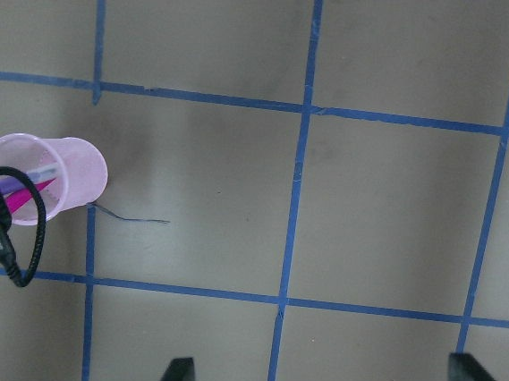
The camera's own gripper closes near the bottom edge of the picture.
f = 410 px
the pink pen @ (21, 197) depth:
41.4cm.
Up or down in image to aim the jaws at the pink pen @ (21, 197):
Up.
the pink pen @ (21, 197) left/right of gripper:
Left.
